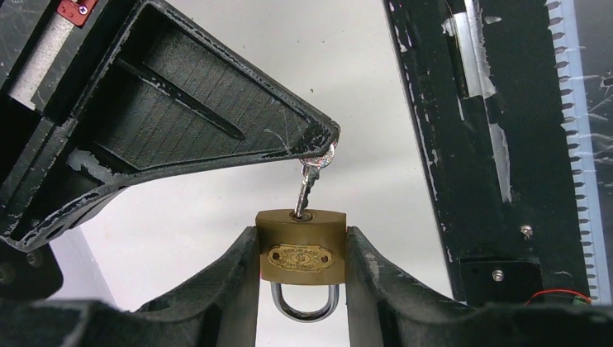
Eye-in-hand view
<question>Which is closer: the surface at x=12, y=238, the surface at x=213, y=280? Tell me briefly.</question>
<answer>It's the surface at x=213, y=280.</answer>
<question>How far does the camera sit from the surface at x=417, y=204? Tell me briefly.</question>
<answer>I'd estimate 36.4 cm.</answer>
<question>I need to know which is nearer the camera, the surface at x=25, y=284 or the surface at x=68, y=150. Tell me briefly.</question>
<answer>That would be the surface at x=68, y=150.</answer>
